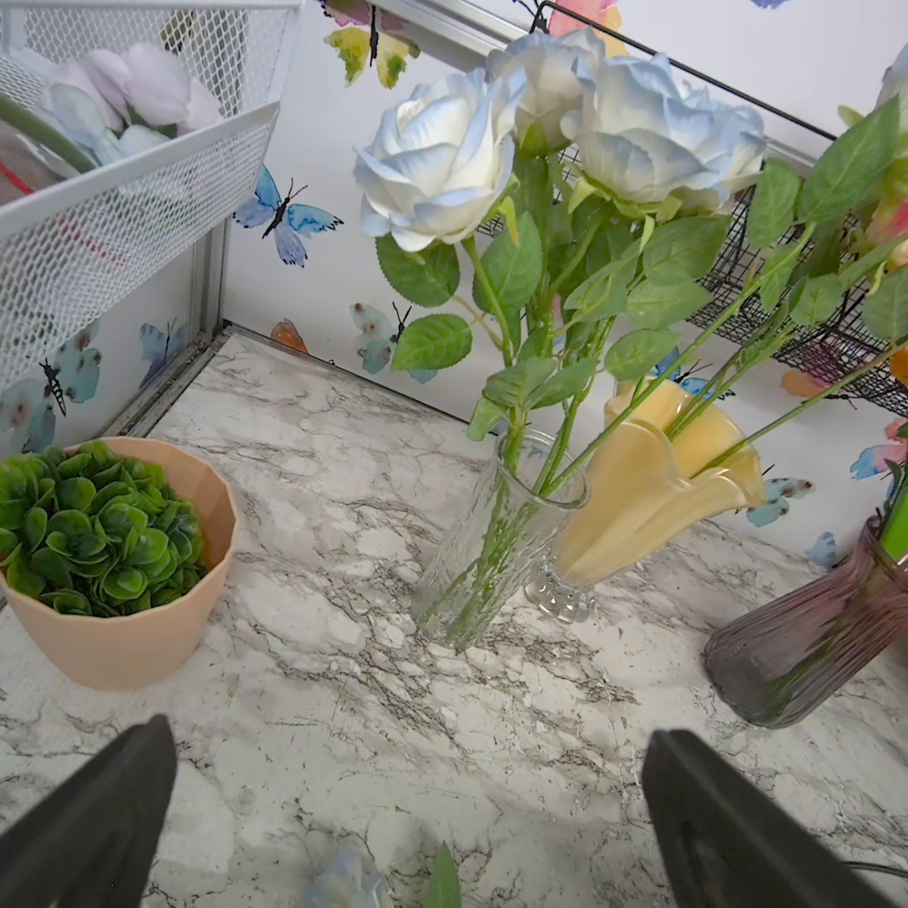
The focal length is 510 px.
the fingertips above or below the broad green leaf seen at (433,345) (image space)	Below.
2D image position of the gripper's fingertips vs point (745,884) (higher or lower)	Higher.
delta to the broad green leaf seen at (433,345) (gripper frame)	1.6 cm right, then 0.9 cm up, then 23.8 cm forward.
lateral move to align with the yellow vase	19.2 cm right.
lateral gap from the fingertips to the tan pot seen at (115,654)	17.6 cm left.
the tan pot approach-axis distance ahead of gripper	16.3 cm.
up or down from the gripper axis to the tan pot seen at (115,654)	Down.
